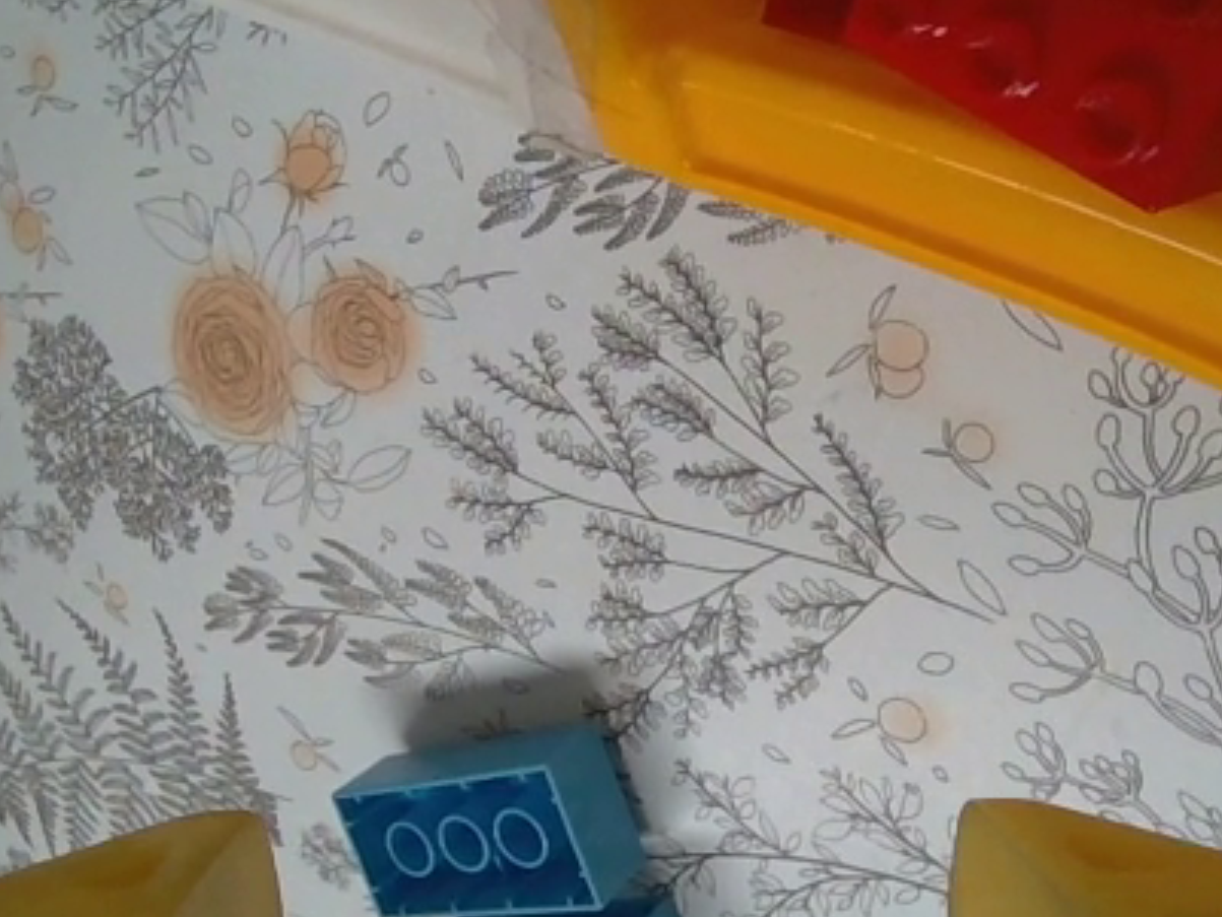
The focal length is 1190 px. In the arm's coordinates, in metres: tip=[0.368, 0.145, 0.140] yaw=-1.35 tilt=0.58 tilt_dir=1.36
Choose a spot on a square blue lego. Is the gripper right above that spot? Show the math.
Square blue lego: pixel (513, 821)
Spot straight below the gripper: (993, 480)
Error right in the picture ≈ -0.087 m
Error up in the picture ≈ -0.078 m
Picture right, in the arm's axes = (cos(yaw), sin(yaw)) = (cos(-1.35), sin(-1.35)) = (0.219, -0.976)
Picture up, in the arm's axes = (-sin(yaw), cos(yaw)) = (0.976, 0.219)
Move = error right × picture right + error up × picture up = -0.087 × (0.219, -0.976) + (-0.078) × (0.976, 0.219) = (-0.095, 0.068) m
Goal = tip + move = (0.368, 0.145) + (-0.095, 0.068) = (0.273, 0.213) m
Length of the move = √((-0.095)² + 0.068²) = 0.117 m
Lined up (within 0.02 m)? 0.117 ≥ 0.02, so no
